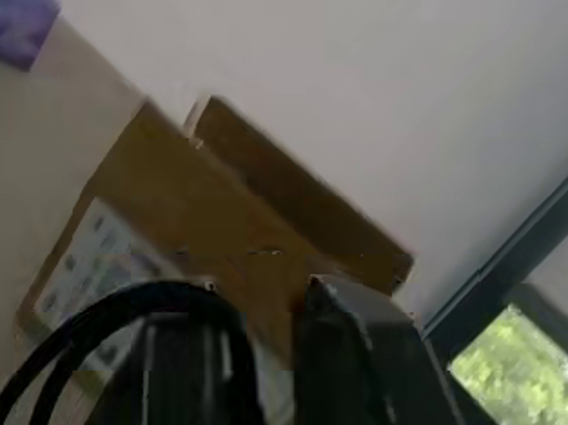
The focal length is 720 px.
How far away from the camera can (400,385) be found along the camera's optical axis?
0.070 m

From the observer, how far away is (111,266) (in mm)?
322

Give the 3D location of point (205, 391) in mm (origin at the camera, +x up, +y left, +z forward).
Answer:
(-18, 8, 71)

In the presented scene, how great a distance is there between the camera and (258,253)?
0.961ft

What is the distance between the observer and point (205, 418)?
0.068m

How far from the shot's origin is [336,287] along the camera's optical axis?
0.088m

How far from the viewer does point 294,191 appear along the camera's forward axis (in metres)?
0.362

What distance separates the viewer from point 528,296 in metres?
0.794

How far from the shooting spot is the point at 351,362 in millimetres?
75

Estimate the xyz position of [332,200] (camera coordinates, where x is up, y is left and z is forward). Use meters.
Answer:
(0.006, -0.023, 0.353)

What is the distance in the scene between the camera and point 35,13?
1.714 ft
